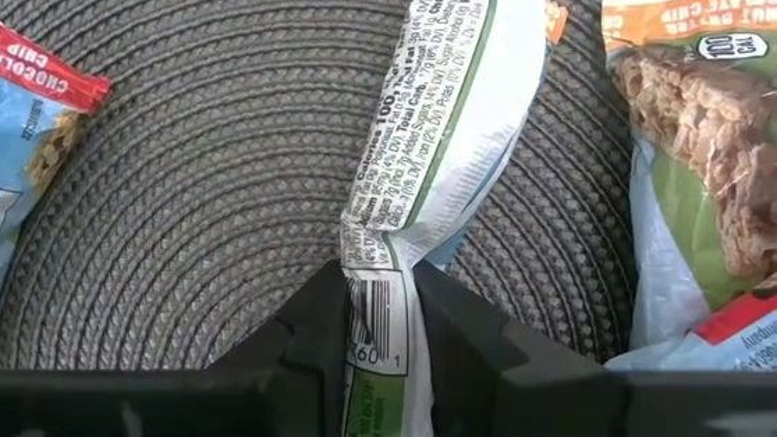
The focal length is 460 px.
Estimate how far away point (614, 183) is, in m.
0.114
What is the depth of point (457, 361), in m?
0.072
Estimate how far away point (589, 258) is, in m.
0.114
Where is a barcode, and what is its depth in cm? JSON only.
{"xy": [369, 292], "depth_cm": 9.3}
